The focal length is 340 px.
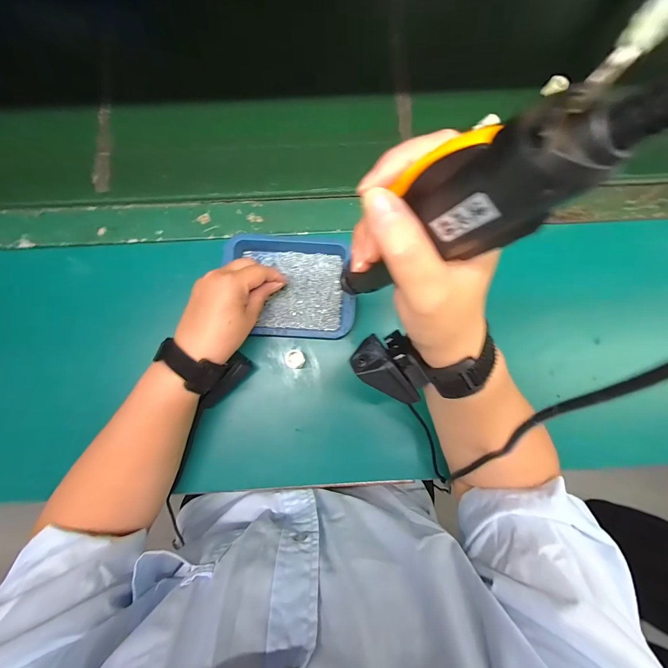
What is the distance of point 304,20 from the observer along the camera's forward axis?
1.868ft

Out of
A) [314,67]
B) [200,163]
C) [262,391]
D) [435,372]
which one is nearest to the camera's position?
[435,372]

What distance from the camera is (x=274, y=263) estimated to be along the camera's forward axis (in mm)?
417

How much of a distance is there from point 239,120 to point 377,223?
54.5 centimetres

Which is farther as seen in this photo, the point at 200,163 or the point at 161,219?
the point at 200,163

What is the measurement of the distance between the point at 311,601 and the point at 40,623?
18.4 centimetres

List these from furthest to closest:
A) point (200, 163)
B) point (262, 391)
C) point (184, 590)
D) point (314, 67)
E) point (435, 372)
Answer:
point (314, 67), point (200, 163), point (262, 391), point (184, 590), point (435, 372)

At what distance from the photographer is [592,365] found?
0.410 m

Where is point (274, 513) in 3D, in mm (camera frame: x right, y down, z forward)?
(-64, 194, 363)

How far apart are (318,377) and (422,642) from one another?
251 mm

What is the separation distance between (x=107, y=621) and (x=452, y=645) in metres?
0.237

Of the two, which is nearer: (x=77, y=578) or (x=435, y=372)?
(x=435, y=372)

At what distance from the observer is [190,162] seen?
51.4cm

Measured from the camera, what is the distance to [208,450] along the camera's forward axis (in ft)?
1.299

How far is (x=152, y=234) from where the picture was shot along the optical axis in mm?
426

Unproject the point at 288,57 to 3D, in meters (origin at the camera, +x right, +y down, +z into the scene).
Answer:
(-0.079, -0.480, 0.583)

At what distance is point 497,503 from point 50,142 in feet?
4.697

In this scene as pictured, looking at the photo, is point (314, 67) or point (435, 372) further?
point (314, 67)

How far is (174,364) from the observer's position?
320 millimetres

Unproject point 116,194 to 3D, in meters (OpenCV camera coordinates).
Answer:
(-0.290, -0.186, 0.447)

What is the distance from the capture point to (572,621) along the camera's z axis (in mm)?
201

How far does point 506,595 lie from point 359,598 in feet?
0.323

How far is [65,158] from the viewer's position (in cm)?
106.6
